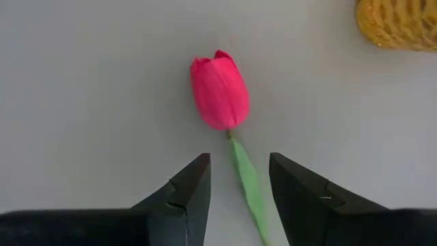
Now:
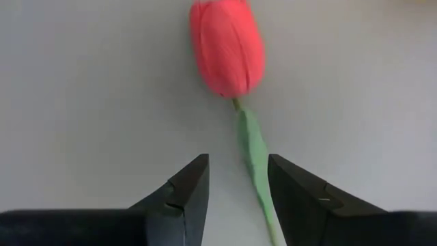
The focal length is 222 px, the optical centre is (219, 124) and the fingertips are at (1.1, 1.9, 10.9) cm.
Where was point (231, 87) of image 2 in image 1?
[221, 121]
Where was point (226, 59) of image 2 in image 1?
[219, 102]
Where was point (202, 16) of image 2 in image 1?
[199, 71]
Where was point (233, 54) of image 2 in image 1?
[225, 98]
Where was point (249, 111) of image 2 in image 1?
[238, 140]
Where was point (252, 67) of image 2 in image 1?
[238, 108]
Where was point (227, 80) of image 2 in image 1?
[218, 116]
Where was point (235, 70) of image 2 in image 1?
[226, 110]
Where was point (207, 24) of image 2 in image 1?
[203, 77]
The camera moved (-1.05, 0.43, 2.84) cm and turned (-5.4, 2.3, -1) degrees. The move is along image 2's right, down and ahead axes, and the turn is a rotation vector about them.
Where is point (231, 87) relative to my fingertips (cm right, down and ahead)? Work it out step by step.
Same point in image 1: (221, 121)
Lens distortion: small
With the camera's turn undone = (221, 121) rotated by (5.4, -2.3, 1) degrees = (212, 100)
Shift in x = 212 − 231 = -19 px
Pixels from centre = 212 − 219 = -7 px
Depth = (focal length × move right − pixels from centre × move ahead) / shift = (222 × (-1.05) − (-7) × 2.84) / (-19) = (-233.1 − (-19.88)) / (-19) = -213.22 / (-19) = 11.2 cm
Right of the camera = (x − centre x) × depth / focal length = (231 − 219) × 11.2 / 222 = 0.6 cm
Down from the camera = (y − centre y) × depth / focal length = (87 − 124) × 11.2 / 222 = -1.9 cm
From the fingertips = (right, down, depth) − fingertips = (0.6, -1.9, 11.2) − (1.1, 1.9, 10.9) = (-0.5, -3.8, 0.3) cm
If I closed now, would that point be between the fingertips? no
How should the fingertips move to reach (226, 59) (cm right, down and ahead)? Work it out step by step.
Same point in image 1: (219, 102)
Lens distortion: small
With the camera's turn undone = (219, 102) rotated by (5.4, -2.3, 1) degrees = (211, 81)
Shift in y = 81 − 59 = 22 px
Pixels from centre = 81 − 124 = -43 px
Depth = (focal length × move down − pixels from centre × move ahead) / shift = (222 × 0.43 − (-43) × 2.84) / 22 = (95.46 − (-122.12)) / 22 = 217.58 / 22 = 9.9 cm
Right of the camera = (x − centre x) × depth / focal length = (226 − 219) × 9.9 / 222 = 0.3 cm
Down from the camera = (y − centre y) × depth / focal length = (59 − 124) × 9.9 / 222 = -2.9 cm
From the fingertips = (right, down, depth) − fingertips = (0.3, -2.9, 9.9) − (1.1, 1.9, 10.9) = (-0.8, -4.8, -1.0) cm
If I closed now, would that point be between the fingertips? no
